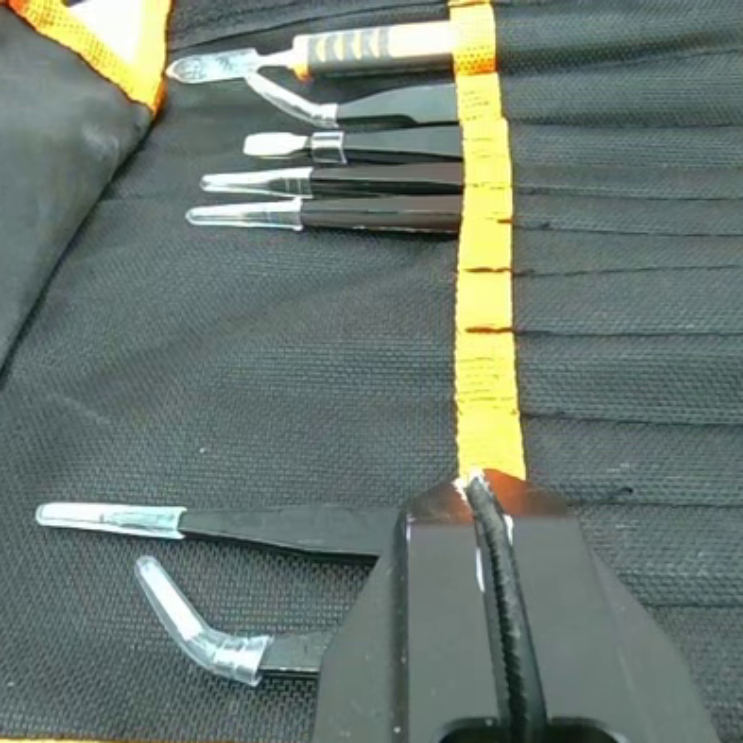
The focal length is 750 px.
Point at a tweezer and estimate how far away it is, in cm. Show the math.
Pixel: (413, 104)
Endpoints: (266, 99), (457, 108)
Apparent span = √((457 - 266)² + (108 - 99)²) = 191 px
True span ≈ 4.8 cm
Distance from the camera = focal length × true span / apparent span = 750 × 4.8 / 191 = 18.8 cm
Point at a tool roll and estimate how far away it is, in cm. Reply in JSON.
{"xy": [656, 329], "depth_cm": 12.6}
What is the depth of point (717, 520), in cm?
10.6
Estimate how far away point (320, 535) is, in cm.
10.6
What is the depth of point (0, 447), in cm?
12.4
